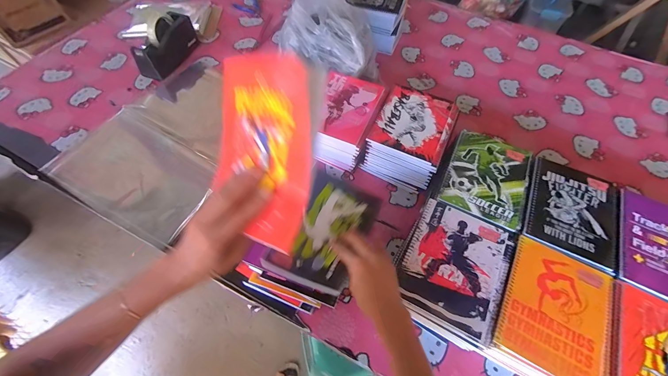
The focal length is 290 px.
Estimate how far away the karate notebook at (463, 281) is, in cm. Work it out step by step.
Endpoints: (404, 249), (503, 292)
Actual size ≈ 18.4 cm
Size in pixels = √((503 − 404)² + (292 − 249)²) = 108 px
Distance = focal length × actual size / size in pixels = 290 × 18.4 / 108 = 49.4 cm
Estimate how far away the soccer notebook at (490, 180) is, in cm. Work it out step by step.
Endpoints: (443, 175), (525, 204)
Actual size ≈ 17.7 cm
Size in pixels = √((525 − 443)² + (204 − 175)²) = 87 px
Distance = focal length × actual size / size in pixels = 290 × 17.7 / 87 = 59.0 cm
